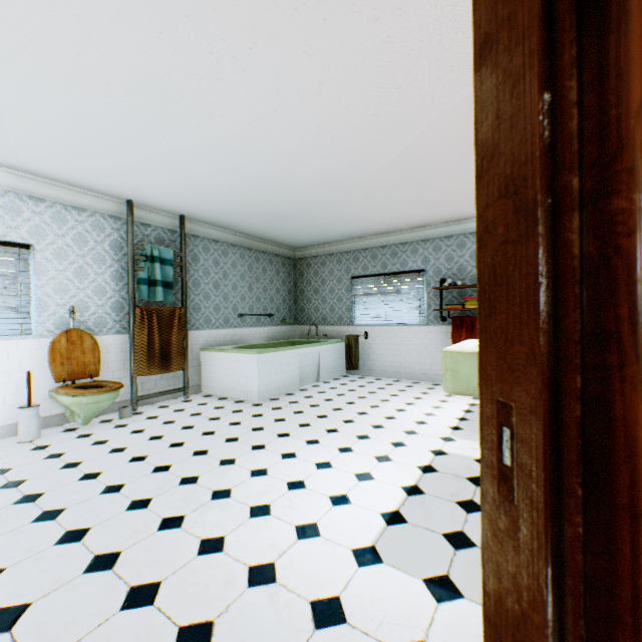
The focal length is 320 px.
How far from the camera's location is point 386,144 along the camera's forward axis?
11.3 feet

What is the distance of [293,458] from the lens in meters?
3.09

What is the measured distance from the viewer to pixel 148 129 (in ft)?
10.2

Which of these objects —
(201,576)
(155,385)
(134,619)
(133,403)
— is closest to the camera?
(134,619)

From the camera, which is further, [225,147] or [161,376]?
[161,376]

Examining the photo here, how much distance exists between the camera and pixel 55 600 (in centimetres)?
156

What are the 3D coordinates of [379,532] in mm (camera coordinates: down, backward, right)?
(1322, -2010, 367)

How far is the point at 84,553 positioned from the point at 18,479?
153 centimetres

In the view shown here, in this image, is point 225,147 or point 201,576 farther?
point 225,147

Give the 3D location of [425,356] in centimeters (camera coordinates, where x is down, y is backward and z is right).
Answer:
(75, -672, 220)

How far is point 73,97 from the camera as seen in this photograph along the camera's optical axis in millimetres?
2645

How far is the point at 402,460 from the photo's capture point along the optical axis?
9.86 feet

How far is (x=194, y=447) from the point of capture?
11.2ft

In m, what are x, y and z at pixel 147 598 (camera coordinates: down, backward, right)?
(1.35, -1.56, -0.84)

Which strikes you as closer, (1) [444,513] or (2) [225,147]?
(1) [444,513]

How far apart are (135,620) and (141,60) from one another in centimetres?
334

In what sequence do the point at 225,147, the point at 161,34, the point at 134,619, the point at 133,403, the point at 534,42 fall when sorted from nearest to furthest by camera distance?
the point at 534,42 < the point at 134,619 < the point at 161,34 < the point at 225,147 < the point at 133,403

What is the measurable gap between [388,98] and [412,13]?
0.76 meters

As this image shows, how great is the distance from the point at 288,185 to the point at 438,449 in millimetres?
3771

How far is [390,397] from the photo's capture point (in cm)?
540

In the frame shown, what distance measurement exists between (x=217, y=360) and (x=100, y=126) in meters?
3.80

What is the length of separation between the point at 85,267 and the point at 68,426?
217 centimetres

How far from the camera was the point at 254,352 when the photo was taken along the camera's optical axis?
532cm
